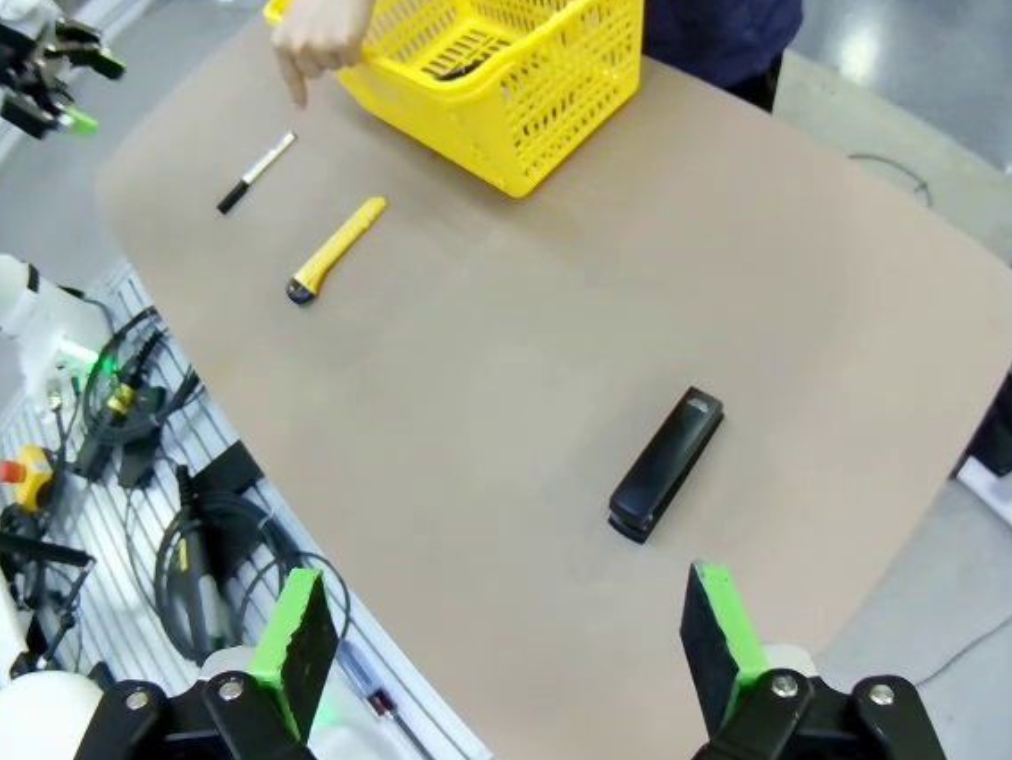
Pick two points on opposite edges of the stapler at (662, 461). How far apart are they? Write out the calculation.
Actual size: about 3.4 cm
Edge pixels: (644, 450), (685, 476)
Size in the image = sqrt((685 - 644)^2 + (476 - 450)^2) = 49 px
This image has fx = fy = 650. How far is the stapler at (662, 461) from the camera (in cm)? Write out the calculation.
Depth = focal length * actual size / size in the image = 650 * 3.4 / 49 = 45.1 cm
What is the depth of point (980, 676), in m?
0.86
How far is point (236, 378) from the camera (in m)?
0.72
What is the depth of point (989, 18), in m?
1.33
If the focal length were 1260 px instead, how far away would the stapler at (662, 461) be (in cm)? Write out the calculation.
Depth = focal length * actual size / size in the image = 1260 * 3.4 / 49 = 87.4 cm
